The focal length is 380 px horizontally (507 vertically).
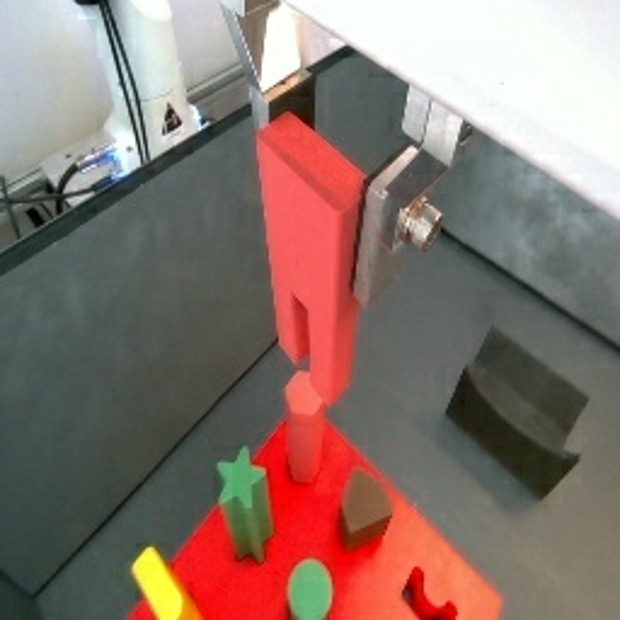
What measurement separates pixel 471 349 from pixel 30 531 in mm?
528

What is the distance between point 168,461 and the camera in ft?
1.425

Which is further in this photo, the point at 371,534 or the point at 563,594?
the point at 563,594

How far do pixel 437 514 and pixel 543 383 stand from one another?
185 millimetres

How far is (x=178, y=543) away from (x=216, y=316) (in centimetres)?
19.4

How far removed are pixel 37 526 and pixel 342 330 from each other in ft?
1.226

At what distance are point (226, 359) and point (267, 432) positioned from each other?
8.5 centimetres

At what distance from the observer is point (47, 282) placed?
373mm

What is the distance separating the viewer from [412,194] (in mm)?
110

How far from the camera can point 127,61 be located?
502 millimetres

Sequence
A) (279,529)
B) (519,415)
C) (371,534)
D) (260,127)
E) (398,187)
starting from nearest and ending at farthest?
1. (398,187)
2. (260,127)
3. (371,534)
4. (279,529)
5. (519,415)

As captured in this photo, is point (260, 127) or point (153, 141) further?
point (153, 141)

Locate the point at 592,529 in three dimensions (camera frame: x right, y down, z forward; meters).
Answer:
(0.305, 0.172, 0.397)

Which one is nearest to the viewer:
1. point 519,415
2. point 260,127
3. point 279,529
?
point 260,127

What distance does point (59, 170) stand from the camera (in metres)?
0.697

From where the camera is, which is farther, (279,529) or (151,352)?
(151,352)

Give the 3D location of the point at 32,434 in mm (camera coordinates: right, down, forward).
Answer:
(-261, 89, 362)

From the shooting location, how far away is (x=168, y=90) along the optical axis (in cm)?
57.1

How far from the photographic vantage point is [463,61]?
0.223ft

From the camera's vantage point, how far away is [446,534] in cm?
39.5

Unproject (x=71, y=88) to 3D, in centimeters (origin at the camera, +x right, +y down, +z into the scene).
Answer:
(-47.3, -34.4, 76.7)

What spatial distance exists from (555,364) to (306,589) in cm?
41.6

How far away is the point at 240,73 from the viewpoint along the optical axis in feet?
3.269
